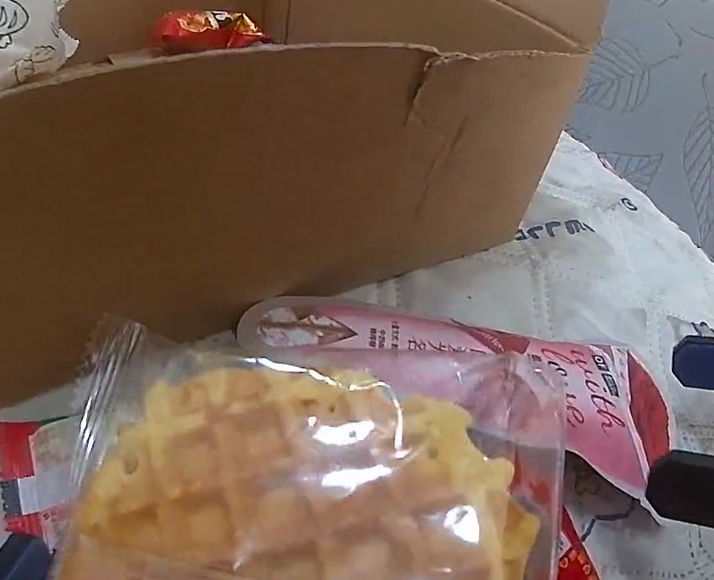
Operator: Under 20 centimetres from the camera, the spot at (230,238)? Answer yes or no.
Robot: Yes.
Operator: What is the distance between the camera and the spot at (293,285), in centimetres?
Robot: 14.6 centimetres.
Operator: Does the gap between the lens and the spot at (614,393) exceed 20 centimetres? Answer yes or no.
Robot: No.
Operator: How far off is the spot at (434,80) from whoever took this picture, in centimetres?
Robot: 11.0 centimetres.
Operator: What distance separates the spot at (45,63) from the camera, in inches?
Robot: 6.1 inches.
